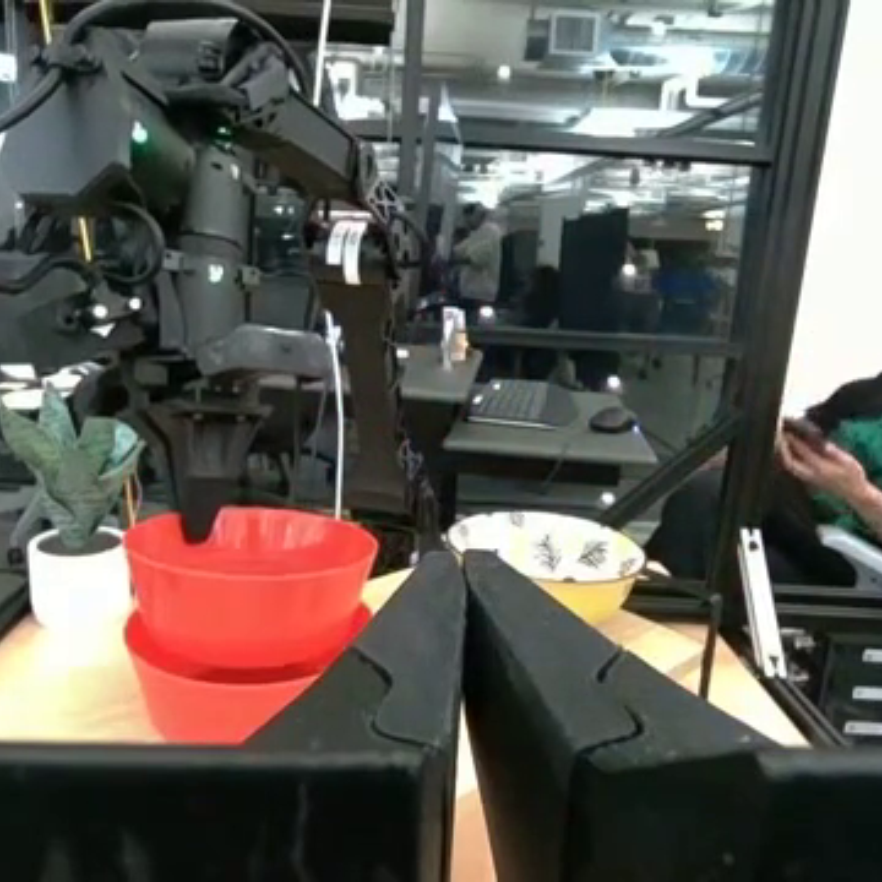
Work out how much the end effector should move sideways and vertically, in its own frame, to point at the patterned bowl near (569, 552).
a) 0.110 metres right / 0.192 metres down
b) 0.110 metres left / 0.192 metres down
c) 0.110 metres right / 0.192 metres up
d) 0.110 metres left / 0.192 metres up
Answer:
a
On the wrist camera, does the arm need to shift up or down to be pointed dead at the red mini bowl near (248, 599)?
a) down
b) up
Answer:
a
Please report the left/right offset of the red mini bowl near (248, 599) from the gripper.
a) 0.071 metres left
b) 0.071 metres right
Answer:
a
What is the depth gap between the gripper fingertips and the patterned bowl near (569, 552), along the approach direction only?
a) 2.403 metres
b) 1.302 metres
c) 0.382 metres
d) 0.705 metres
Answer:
c
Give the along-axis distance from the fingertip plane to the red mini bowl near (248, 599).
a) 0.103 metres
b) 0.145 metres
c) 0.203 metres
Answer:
c
